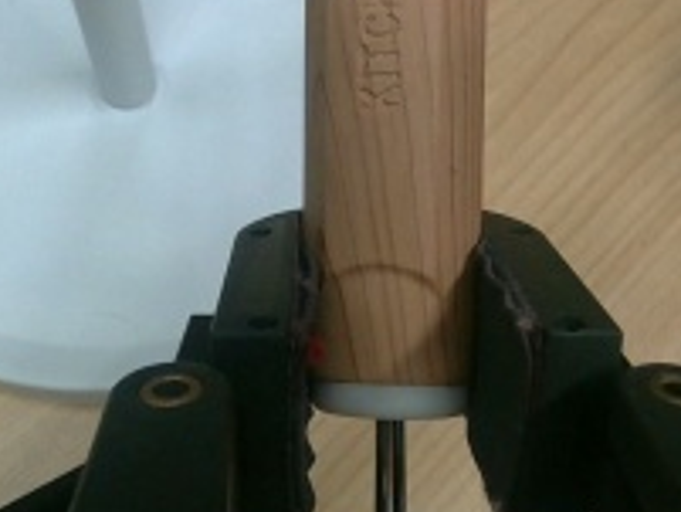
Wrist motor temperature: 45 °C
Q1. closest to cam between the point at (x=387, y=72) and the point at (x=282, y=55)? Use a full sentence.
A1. Checking the point at (x=387, y=72) against the point at (x=282, y=55), the one with less depth is the point at (x=387, y=72).

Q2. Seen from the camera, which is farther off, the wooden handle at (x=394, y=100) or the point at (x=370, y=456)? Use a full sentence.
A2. Comparing the point at (x=370, y=456) and the wooden handle at (x=394, y=100), the more distant object is the point at (x=370, y=456).

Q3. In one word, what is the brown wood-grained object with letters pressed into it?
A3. Handle

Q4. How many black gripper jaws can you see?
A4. Two jaws

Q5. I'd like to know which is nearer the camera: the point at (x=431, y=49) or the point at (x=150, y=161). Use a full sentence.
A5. Of the point at (x=431, y=49) and the point at (x=150, y=161), the lower depth value goes to the point at (x=431, y=49).

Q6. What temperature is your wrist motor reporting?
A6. 45 °C

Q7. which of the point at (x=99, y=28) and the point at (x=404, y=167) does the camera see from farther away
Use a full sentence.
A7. Between the point at (x=99, y=28) and the point at (x=404, y=167), the greater distance from the camera belongs to the point at (x=99, y=28).

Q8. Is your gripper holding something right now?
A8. Yes, your gripper is holding something.

